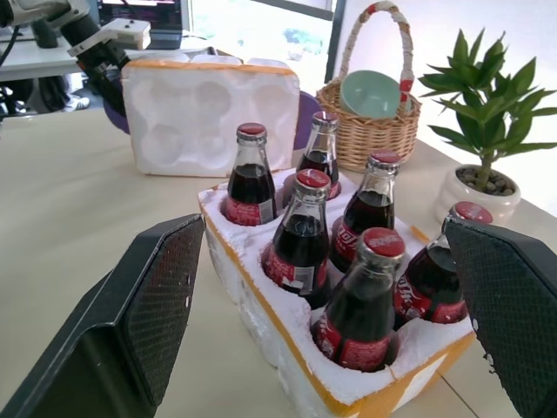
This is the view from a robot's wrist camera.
the spot at pixel (245, 80) distance from viewpoint: 48.1 cm
depth at the spot at pixel (276, 309): 25.1 cm
the spot at pixel (177, 137) depth: 52.2 cm
the spot at pixel (271, 326) distance from viewpoint: 27.1 cm
nearer to lens (the spot at pixel (283, 149) / the spot at pixel (484, 263)): the spot at pixel (484, 263)
